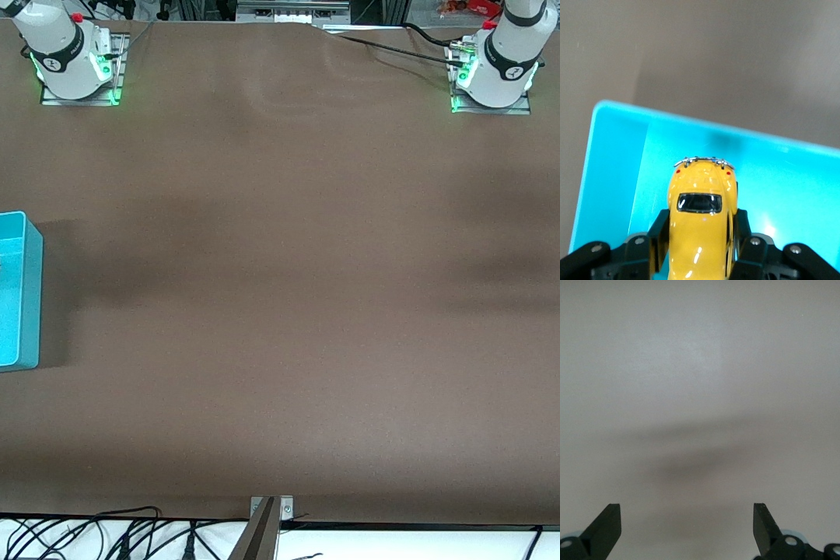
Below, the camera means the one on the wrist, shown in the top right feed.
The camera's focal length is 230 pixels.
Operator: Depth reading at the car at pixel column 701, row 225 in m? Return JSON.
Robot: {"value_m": 0.13}
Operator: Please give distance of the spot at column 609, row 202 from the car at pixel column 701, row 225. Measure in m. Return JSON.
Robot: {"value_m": 0.19}
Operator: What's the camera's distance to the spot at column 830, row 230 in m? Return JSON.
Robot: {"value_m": 0.27}
